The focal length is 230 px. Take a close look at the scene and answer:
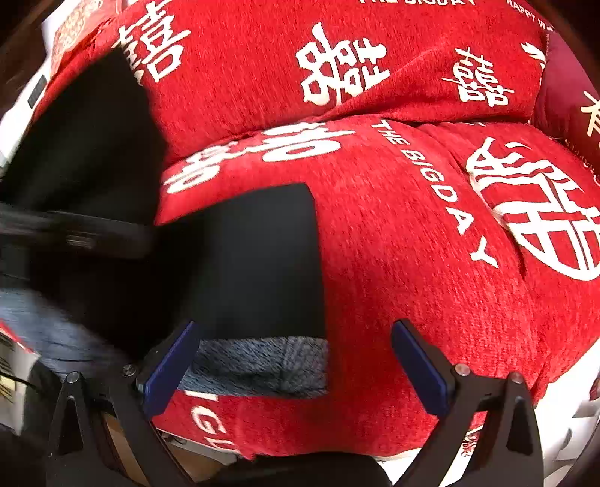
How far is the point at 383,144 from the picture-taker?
319mm

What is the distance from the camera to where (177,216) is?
1.015ft

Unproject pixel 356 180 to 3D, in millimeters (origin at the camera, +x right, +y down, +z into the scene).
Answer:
(75, -90, 261)

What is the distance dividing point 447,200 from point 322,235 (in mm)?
156

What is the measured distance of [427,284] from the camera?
16.8 centimetres

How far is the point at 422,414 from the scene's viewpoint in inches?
4.59

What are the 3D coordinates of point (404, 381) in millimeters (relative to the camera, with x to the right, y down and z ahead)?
(79, 90, 134)

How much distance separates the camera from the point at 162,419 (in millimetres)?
176

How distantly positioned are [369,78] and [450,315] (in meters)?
0.440

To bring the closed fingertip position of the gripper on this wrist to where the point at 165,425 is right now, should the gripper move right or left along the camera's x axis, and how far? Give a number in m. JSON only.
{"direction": "left", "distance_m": 0.146}

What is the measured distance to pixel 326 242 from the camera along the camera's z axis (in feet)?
0.695

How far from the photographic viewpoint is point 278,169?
31.7 cm

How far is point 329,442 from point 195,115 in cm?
57.7

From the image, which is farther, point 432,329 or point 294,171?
point 294,171

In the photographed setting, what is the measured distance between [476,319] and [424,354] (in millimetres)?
113

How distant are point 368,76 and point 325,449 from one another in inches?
21.97

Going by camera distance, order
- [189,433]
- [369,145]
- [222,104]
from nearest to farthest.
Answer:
[189,433] < [369,145] < [222,104]

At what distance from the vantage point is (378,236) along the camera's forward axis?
0.670 feet

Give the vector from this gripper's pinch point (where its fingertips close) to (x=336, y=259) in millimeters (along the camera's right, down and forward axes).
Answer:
(36, -33, 70)

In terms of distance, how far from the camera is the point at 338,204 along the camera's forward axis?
0.787 feet

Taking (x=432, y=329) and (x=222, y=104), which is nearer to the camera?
(x=432, y=329)

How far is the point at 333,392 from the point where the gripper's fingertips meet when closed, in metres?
0.072

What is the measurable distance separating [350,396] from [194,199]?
0.328m

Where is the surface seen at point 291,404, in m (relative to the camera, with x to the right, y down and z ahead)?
(-0.003, 0.114, 0.152)

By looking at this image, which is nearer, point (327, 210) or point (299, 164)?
point (327, 210)

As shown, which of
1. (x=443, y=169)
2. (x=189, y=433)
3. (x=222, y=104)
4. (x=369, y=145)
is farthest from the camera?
(x=222, y=104)

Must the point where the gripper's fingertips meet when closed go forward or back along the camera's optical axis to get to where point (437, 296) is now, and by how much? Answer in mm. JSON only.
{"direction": "forward", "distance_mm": 31}
